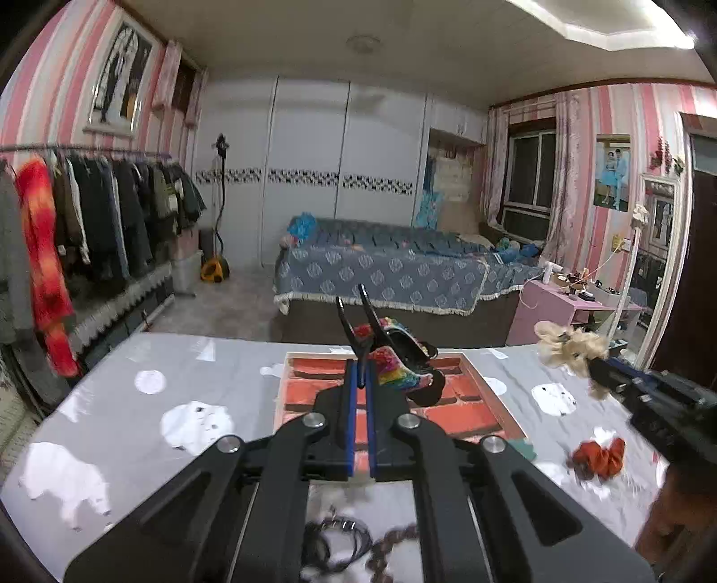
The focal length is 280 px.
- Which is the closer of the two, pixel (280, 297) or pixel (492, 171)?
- In the depth comparison of pixel (280, 297) and pixel (492, 171), the closer one is pixel (280, 297).
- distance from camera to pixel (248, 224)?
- Pixel (248, 224) appears at a camera distance of 3.16 m.
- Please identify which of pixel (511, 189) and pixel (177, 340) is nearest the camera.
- Comparing pixel (511, 189) and pixel (177, 340), the smaller distance from the camera belongs to pixel (177, 340).
